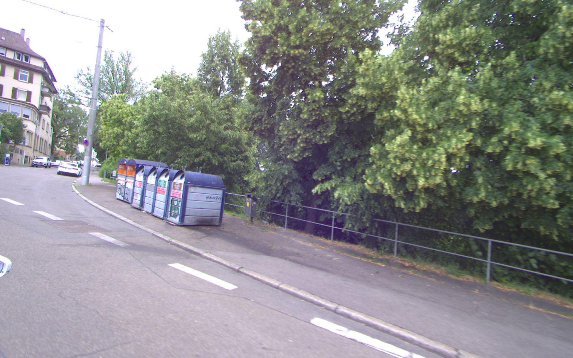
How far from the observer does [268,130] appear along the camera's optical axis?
40.0 ft

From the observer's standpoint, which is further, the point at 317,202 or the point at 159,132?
the point at 159,132

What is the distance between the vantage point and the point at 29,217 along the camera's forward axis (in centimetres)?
763

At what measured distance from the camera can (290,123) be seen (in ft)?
30.2

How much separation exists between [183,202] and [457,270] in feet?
25.0

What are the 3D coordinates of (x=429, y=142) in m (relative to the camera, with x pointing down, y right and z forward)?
(-0.92, 3.03, 6.32)

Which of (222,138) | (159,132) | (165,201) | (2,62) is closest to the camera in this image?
(165,201)

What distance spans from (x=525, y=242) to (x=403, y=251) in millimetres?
2761

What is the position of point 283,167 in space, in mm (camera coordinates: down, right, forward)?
(-665, -152, 10445)

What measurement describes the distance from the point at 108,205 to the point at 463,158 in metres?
12.7

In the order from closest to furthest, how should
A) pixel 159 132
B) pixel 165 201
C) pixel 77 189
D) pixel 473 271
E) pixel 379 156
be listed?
pixel 379 156, pixel 473 271, pixel 165 201, pixel 159 132, pixel 77 189

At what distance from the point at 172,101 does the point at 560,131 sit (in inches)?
606

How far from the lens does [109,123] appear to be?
817 inches

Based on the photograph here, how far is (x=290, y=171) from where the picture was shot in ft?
32.2

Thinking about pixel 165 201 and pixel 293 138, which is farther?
pixel 165 201

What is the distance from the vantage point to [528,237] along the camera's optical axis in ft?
22.5

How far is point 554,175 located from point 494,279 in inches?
134

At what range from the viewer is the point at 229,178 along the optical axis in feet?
62.2

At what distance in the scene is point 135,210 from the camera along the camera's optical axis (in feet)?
37.3

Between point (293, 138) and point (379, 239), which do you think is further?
point (293, 138)

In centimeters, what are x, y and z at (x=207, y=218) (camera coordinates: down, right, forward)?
(100, -263, 969)

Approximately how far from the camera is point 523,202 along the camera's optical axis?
5734 millimetres

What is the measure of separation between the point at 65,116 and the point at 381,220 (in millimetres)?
89043
